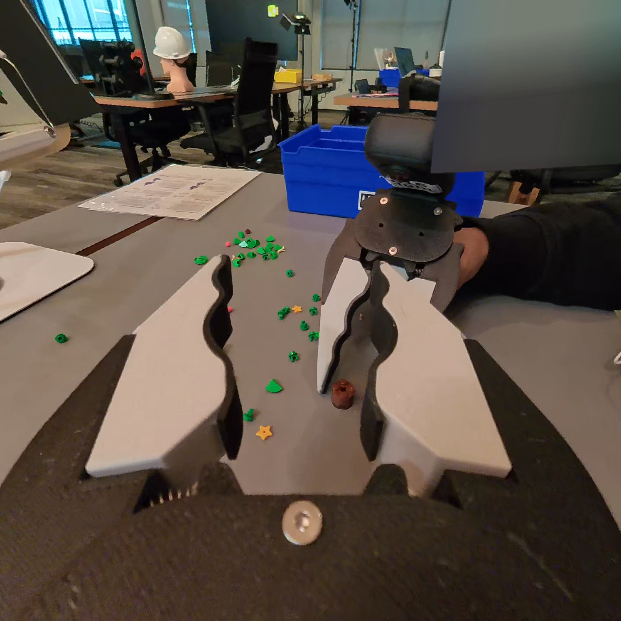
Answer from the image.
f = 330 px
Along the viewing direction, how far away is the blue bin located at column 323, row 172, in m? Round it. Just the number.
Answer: 0.48
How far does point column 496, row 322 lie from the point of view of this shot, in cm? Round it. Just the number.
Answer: 32
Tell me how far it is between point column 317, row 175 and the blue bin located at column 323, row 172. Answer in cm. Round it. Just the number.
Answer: 1
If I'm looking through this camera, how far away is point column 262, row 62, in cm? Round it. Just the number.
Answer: 199
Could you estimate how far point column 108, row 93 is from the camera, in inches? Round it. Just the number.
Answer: 81
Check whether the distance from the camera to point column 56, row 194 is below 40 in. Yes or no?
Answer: No
